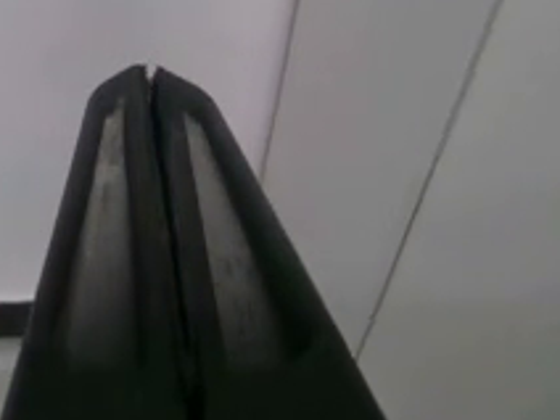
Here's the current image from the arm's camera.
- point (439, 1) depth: 41.9 cm
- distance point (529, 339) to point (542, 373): 5.1 cm
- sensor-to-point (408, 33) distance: 45.3 cm
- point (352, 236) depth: 55.6 cm
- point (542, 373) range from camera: 63.2 cm
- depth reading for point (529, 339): 59.3 cm
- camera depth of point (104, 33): 61.4 cm
